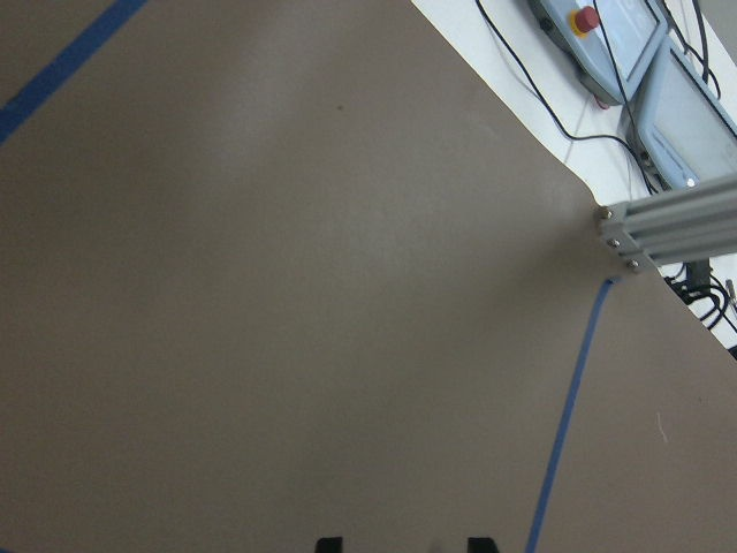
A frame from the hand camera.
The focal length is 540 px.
The direct distance between the surface at column 352, row 101 and the surface at column 130, row 375 works out to 0.21 metres.
In camera coordinates, the surface at column 531, row 198 has a depth of 0.43 metres.
Between the surface at column 352, row 101 and the surface at column 621, row 255, the one that lies farther from the camera is the surface at column 621, row 255.
The extra depth of the surface at column 397, row 489 over the surface at column 130, row 375 is 0.07 metres.
Between the surface at column 191, row 237 and the surface at column 399, row 323, the one lying at greater depth is the surface at column 399, row 323.
